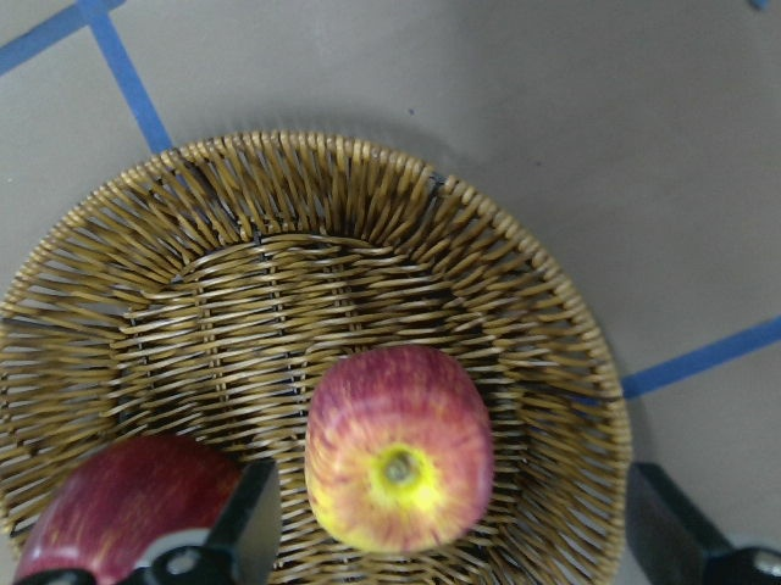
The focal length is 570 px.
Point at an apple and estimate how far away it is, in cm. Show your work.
Position in the image: (399, 447)
Opposite edges: (399, 346), (399, 552)
Size in pixels = 552 − 346 = 206 px
Physical size ≈ 7.2 cm
Depth = focal length × physical size ÷ size in pixels = 570 × 7.2 ÷ 206 = 19.9 cm
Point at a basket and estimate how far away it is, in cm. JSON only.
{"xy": [188, 304], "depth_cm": 25.3}
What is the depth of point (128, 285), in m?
0.245
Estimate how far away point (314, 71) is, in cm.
24.1
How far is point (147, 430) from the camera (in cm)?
26.3
